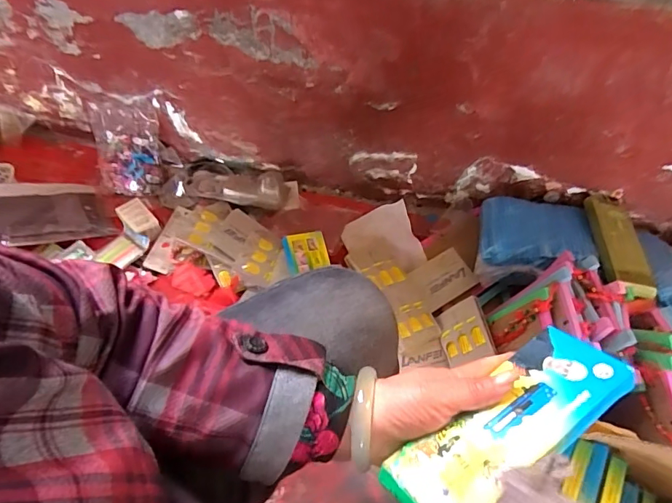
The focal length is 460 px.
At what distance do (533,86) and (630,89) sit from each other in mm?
142

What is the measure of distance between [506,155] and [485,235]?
15.7 cm

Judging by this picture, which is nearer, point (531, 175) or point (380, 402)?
point (380, 402)

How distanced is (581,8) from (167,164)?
86.8 cm

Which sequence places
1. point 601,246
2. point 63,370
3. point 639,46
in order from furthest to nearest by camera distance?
point 601,246
point 639,46
point 63,370

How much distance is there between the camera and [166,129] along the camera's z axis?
105.0 cm

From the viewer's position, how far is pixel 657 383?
24.25 inches

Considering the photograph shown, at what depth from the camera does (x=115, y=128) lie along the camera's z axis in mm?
1072

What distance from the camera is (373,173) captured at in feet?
3.294

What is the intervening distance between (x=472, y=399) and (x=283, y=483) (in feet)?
1.719

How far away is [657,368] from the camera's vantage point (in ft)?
2.014

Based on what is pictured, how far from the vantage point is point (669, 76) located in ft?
2.199

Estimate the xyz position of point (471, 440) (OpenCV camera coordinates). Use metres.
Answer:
(0.091, 0.128, 0.310)

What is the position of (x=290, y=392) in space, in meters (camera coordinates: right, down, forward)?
(-0.032, 0.099, 0.327)

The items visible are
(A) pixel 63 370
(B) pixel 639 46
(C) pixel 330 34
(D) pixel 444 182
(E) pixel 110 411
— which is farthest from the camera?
(D) pixel 444 182

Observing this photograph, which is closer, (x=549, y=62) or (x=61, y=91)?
(x=549, y=62)

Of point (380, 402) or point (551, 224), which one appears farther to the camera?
point (551, 224)

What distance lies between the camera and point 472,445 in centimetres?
30.8

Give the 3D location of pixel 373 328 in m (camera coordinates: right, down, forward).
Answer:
(0.033, 0.068, 0.406)

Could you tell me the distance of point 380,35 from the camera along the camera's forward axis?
0.726m

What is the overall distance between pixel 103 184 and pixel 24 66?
0.284 metres

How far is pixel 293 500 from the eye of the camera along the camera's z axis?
0.731 m

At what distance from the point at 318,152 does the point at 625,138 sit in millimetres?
575
